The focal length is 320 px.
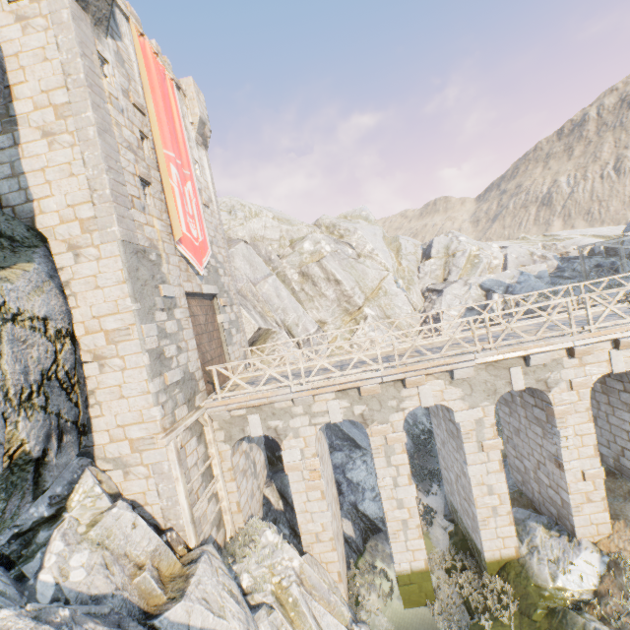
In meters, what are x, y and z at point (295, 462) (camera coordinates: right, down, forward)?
(-0.66, 5.03, 10.77)

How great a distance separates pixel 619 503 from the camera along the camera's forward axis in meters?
11.0

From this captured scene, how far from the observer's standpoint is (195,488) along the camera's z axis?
31.1ft

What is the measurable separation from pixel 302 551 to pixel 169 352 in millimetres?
8335

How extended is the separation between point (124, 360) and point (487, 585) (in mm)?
13559

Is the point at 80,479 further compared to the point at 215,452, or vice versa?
the point at 215,452

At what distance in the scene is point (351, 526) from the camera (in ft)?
46.1

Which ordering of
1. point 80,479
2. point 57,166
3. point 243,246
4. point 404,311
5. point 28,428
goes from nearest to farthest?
point 28,428 < point 80,479 < point 57,166 < point 243,246 < point 404,311

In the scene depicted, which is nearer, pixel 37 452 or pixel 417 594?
pixel 37 452

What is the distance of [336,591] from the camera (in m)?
10.6

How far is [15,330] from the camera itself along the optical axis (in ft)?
20.5

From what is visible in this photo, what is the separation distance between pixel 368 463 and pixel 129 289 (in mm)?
14134

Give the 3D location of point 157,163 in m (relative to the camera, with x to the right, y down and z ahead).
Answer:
(-5.59, -5.35, 11.15)

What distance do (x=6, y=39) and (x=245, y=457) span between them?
14.5 m

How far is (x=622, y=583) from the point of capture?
356 inches

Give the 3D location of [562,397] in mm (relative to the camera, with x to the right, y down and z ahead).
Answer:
(7994, 2654, 10172)

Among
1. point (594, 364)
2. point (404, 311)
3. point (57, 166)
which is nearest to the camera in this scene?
point (57, 166)

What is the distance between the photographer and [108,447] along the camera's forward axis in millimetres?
8570

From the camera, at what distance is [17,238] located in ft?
25.1

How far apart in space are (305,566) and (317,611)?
1.11 metres

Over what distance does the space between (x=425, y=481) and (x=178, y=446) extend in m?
13.8

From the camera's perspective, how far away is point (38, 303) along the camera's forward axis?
7109 mm

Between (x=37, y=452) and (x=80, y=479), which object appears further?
(x=80, y=479)
